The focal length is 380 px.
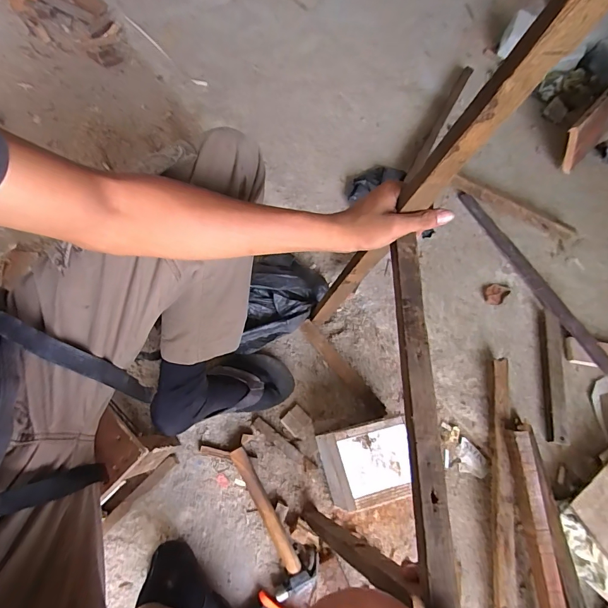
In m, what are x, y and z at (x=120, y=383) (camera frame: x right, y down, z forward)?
(-0.224, 0.096, 0.443)

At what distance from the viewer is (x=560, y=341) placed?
0.823m

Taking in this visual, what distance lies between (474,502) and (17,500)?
727mm

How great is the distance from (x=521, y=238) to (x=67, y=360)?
941 mm

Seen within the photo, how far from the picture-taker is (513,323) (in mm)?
845

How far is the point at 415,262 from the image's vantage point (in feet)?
1.360

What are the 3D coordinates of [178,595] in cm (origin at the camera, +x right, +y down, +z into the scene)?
(-17.9, 40.9, 52.5)

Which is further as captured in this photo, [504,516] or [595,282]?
[595,282]

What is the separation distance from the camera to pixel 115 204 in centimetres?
32.9

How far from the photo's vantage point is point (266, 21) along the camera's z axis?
1054 mm

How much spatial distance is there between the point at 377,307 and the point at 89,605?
648 millimetres

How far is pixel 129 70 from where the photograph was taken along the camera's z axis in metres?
0.973

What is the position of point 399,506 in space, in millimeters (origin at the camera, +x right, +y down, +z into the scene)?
(169, 367, 711)

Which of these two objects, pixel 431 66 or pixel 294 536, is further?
pixel 431 66

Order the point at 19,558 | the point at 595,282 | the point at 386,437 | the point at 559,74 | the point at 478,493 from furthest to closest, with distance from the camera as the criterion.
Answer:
the point at 559,74 > the point at 595,282 > the point at 478,493 > the point at 386,437 > the point at 19,558

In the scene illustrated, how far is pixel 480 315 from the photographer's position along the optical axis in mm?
826

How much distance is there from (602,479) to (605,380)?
201 mm

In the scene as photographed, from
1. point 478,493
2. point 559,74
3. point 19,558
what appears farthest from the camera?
point 559,74

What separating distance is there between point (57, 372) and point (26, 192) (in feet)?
0.686

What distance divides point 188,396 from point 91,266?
0.919 ft

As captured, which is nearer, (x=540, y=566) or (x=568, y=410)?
(x=540, y=566)

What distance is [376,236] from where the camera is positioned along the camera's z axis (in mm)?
419

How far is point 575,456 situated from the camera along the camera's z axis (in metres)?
0.750
